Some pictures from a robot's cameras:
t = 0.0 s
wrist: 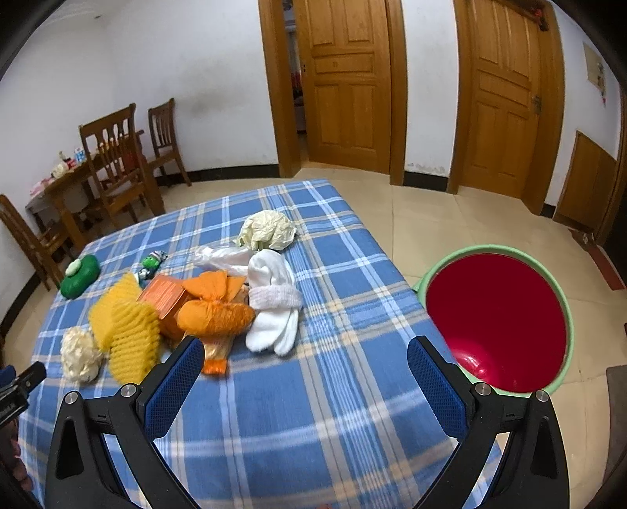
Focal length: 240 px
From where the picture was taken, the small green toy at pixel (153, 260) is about 27.8 centimeters away.
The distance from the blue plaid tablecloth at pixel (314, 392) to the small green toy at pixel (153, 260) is 26.3 centimeters.
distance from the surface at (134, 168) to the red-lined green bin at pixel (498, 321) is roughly 184.1 centimeters
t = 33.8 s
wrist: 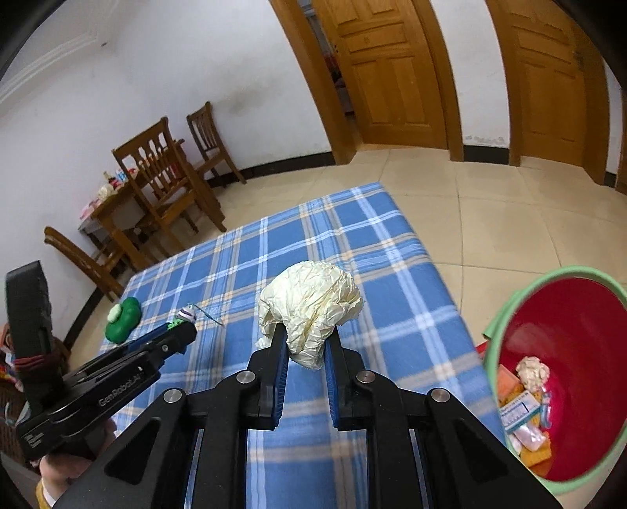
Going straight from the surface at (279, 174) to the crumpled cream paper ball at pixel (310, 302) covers 214.5 centimeters.
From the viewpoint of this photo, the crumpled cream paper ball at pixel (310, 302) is 11.1 centimeters away.
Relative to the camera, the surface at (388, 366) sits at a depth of 16.5 centimeters.
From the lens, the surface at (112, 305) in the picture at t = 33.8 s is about 163.4 centimeters away.
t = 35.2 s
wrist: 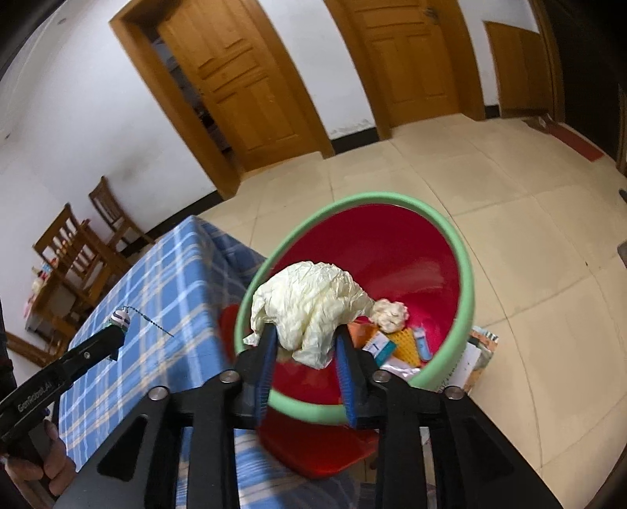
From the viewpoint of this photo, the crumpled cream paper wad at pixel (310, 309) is 11.1 centimeters away.
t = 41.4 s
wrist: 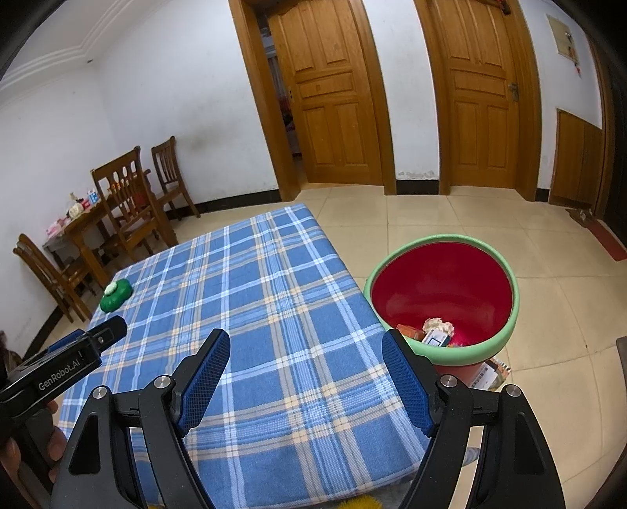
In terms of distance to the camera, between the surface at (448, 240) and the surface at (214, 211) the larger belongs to the surface at (214, 211).
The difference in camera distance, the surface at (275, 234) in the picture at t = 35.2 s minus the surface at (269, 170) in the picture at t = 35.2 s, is -66.3 centimeters.
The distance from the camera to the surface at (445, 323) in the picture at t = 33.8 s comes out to 16.9 centimeters.
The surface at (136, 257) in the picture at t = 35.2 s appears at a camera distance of 212.6 centimeters.
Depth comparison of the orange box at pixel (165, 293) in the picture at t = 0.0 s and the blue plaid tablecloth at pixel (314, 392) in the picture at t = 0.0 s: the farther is the orange box.
